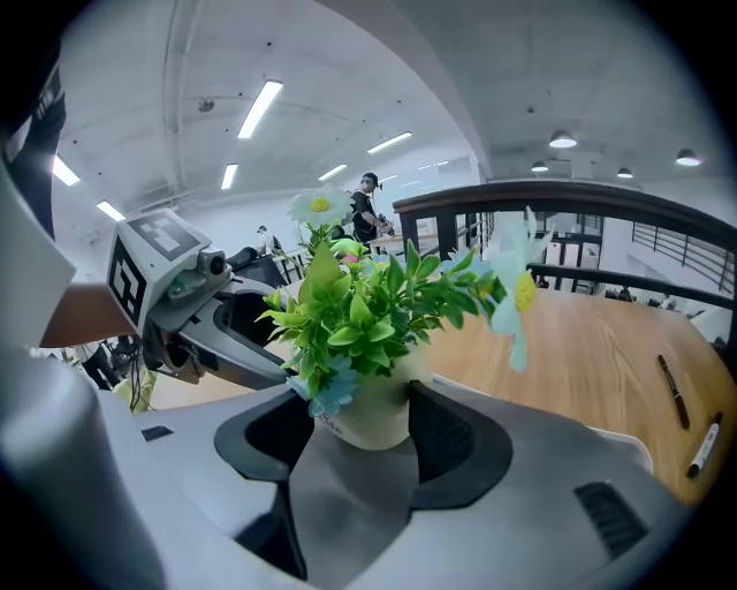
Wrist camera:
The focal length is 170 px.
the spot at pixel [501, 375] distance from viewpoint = 0.18 meters
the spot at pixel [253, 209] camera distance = 4.55 meters
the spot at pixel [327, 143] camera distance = 3.96 meters
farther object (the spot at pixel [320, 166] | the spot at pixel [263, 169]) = the spot at pixel [320, 166]
